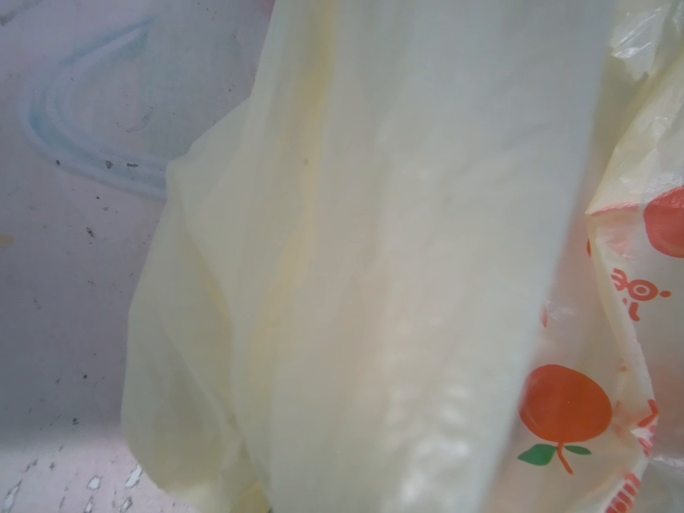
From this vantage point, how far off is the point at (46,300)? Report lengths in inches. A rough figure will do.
About 4 in

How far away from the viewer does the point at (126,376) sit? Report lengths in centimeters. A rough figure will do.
About 11 cm

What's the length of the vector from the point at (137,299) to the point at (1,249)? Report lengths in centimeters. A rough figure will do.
About 5 cm

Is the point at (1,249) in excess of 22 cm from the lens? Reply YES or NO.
NO

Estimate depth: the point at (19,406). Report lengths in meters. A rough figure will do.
About 0.10 m

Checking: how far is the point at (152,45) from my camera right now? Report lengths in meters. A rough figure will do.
About 0.13 m

